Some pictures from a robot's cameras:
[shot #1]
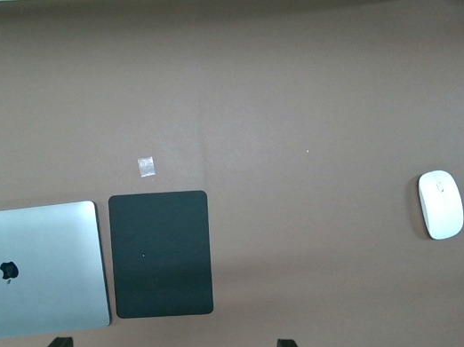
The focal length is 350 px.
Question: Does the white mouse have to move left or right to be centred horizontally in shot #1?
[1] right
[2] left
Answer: [2]

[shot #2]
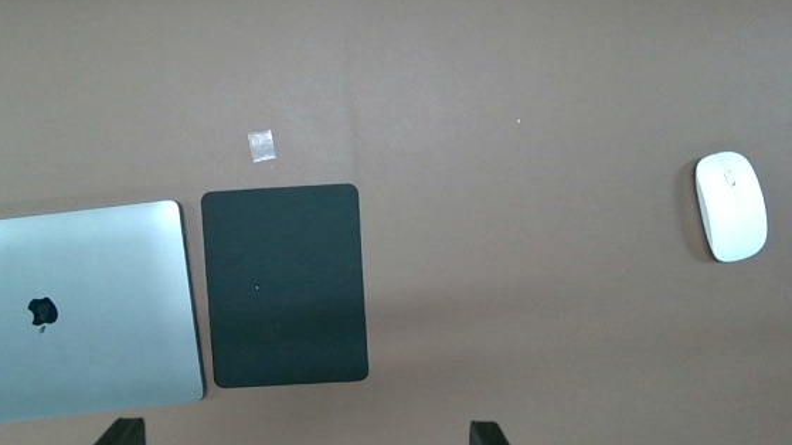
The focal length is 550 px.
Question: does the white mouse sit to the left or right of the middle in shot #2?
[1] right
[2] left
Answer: [1]

